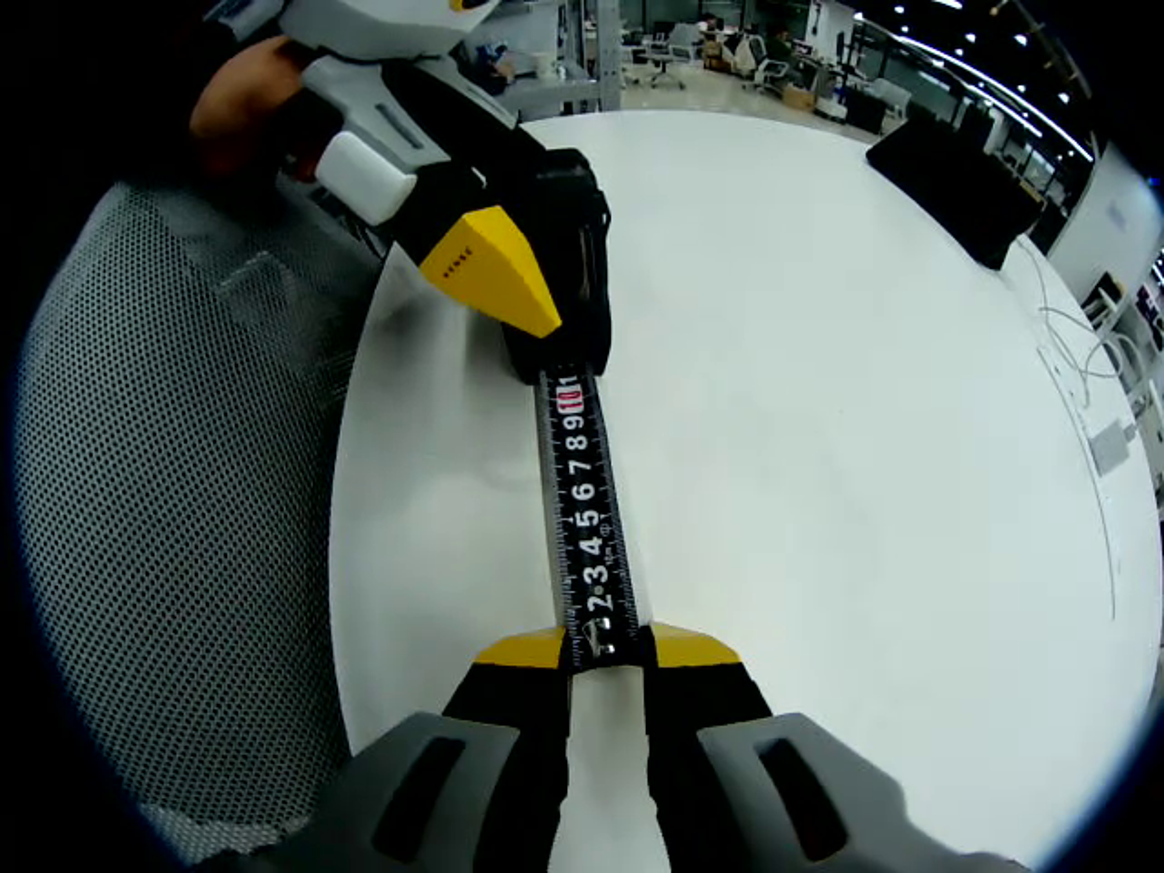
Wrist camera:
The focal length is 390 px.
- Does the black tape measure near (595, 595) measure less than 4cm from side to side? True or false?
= True.
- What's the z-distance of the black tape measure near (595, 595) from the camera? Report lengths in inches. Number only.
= 4.7
